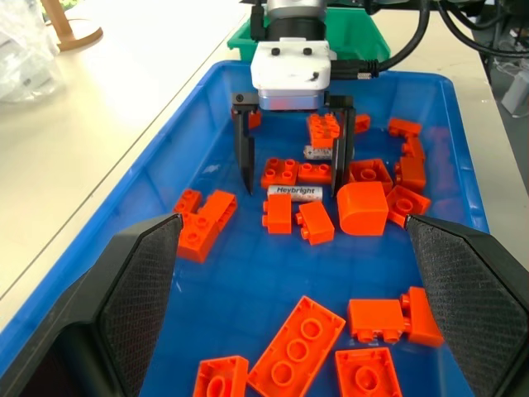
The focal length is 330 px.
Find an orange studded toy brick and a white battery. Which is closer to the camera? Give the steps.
Orange studded toy brick: at (285, 371), depth ≈ 17.5 cm
White battery: at (300, 193), depth ≈ 26.1 cm
Comparison: 17.5 < 26.1
Closer to the camera: orange studded toy brick
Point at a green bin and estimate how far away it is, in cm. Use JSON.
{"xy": [355, 37], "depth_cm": 40.3}
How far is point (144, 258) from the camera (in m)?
0.073
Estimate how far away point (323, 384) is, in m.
0.178
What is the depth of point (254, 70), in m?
0.189
